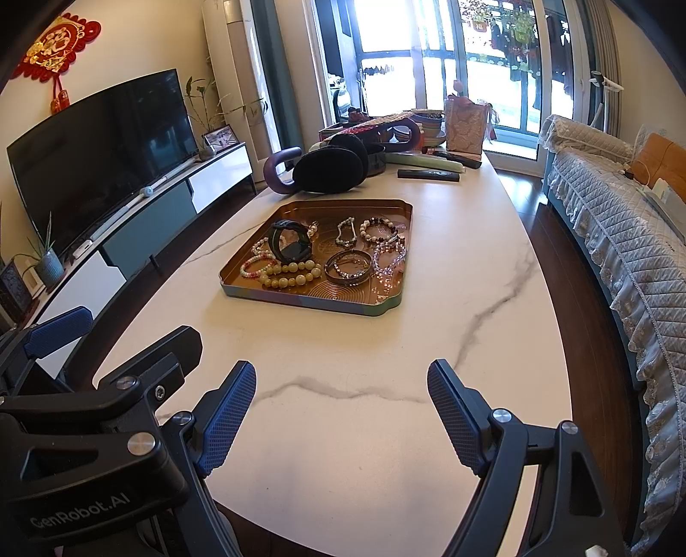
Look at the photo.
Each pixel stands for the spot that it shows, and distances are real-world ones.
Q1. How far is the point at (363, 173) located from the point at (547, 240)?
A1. The point at (547, 240) lies at a distance from the point at (363, 173) of about 1053 millimeters.

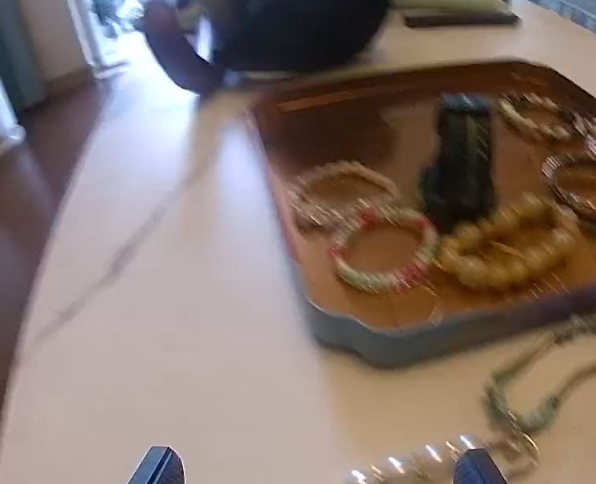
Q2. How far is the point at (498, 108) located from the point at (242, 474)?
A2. The point at (242, 474) lies at a distance from the point at (498, 108) of about 310 millimeters.

